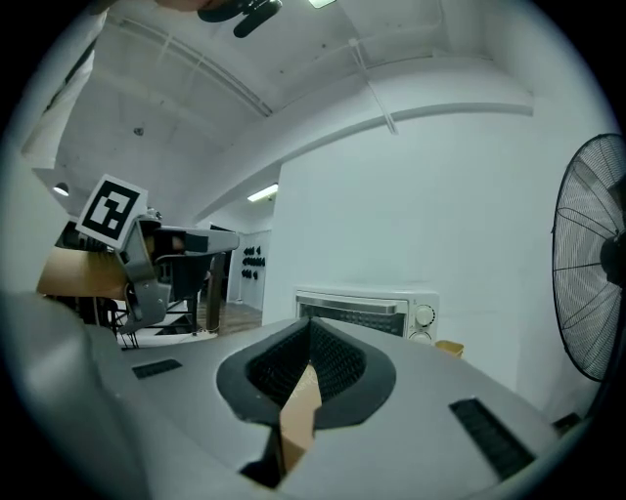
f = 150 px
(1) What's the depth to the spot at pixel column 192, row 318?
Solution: 4.9 feet
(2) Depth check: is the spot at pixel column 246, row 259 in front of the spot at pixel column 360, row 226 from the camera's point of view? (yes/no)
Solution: No
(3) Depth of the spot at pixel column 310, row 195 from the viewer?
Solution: 3.4 feet
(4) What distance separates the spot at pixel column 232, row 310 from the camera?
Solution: 10.7 feet
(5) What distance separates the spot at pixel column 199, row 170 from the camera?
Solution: 9.7 feet
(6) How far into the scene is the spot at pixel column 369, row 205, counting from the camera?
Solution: 2.6 feet
